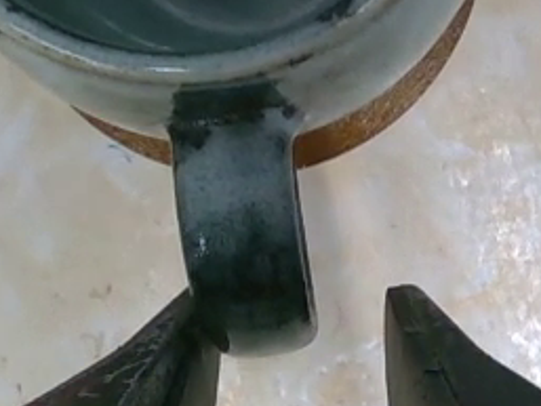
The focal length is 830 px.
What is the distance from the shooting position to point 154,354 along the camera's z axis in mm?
106

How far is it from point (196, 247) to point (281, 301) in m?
0.01

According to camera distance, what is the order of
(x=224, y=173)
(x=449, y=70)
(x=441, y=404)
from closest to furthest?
(x=441, y=404) < (x=224, y=173) < (x=449, y=70)

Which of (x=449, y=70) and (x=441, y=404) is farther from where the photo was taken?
(x=449, y=70)

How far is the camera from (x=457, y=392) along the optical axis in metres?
0.09

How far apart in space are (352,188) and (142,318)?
2.40 inches

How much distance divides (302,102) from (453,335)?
40 millimetres

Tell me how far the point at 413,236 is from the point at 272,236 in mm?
92

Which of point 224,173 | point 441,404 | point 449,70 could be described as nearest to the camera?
point 441,404

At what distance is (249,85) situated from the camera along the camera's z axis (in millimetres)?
113

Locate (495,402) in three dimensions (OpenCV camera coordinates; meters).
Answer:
(0.025, 0.022, 0.089)

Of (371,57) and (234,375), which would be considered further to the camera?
(234,375)

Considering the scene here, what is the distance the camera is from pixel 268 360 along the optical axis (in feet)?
0.67

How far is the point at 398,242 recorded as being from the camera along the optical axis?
7.87 inches

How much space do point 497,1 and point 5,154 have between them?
0.12 metres

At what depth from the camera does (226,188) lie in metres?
0.12

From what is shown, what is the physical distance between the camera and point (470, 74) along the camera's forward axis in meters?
0.20

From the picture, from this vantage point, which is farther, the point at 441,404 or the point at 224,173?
the point at 224,173

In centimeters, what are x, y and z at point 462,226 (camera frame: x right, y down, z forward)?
(4.7, 0.6, 19.8)

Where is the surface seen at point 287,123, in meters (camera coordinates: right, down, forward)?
(0.003, -0.012, 0.124)

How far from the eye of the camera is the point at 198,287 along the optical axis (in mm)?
115

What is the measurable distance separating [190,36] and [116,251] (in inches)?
2.24

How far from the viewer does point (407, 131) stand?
197mm
